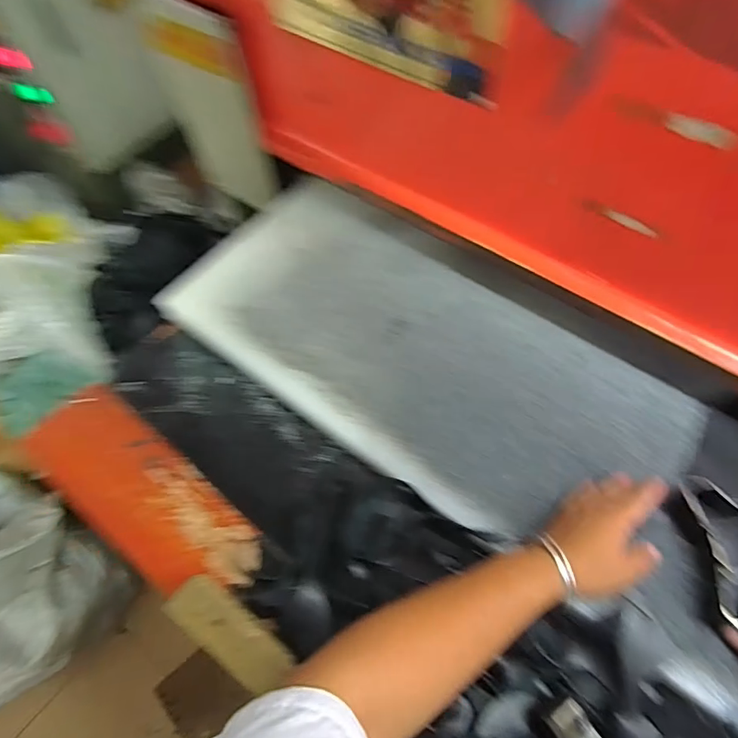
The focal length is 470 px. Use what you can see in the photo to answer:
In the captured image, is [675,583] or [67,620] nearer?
[675,583]

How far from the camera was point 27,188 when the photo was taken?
1.517 metres

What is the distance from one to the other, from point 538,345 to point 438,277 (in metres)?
0.158

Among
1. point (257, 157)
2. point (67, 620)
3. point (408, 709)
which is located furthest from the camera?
point (67, 620)

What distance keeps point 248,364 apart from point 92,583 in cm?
108.3

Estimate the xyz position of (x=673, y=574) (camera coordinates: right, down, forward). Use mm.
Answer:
(294, 200, 421)

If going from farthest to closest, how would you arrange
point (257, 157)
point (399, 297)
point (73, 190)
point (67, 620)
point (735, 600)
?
1. point (73, 190)
2. point (67, 620)
3. point (257, 157)
4. point (399, 297)
5. point (735, 600)

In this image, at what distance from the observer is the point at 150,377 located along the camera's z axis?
61.0 cm

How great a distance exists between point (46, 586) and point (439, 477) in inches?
46.87

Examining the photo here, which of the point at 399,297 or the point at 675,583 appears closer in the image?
the point at 675,583

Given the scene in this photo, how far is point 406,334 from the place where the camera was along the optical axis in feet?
1.991

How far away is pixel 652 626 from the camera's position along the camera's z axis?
0.401 metres

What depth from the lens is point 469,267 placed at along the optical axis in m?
0.644

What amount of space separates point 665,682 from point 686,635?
47 millimetres

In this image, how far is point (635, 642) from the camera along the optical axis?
1.299ft

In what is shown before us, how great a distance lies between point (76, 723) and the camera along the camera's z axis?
4.105ft

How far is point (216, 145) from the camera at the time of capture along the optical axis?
0.775 m

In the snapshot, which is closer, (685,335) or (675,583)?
(675,583)

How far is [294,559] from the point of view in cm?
46.3

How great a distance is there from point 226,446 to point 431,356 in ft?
0.900

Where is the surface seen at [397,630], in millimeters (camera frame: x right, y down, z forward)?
(22, 192, 326)

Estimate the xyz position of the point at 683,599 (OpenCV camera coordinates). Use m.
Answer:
(0.298, 0.218, 0.409)

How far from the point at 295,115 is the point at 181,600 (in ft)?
2.035
